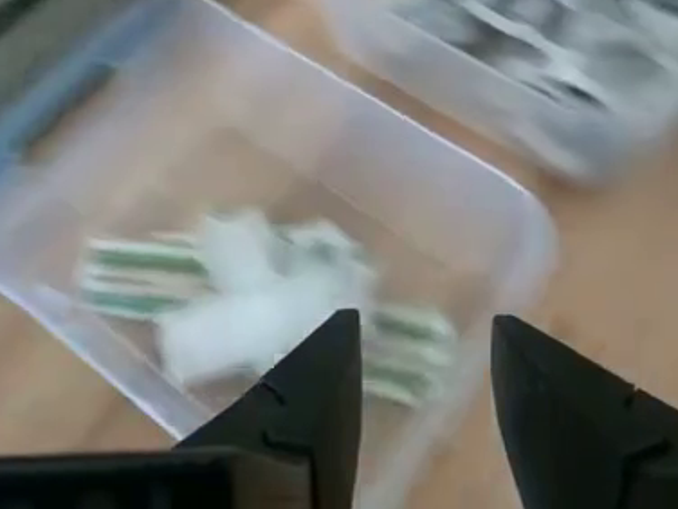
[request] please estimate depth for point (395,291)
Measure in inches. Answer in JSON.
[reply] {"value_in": 10.6}
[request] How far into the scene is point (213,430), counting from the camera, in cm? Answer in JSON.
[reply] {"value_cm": 6.7}
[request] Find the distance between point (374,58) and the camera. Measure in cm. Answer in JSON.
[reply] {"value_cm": 31.1}
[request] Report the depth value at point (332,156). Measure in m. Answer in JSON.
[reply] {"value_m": 0.303}
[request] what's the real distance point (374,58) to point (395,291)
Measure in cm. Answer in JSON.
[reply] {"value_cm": 12.9}
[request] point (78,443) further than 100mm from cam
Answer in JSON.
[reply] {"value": true}
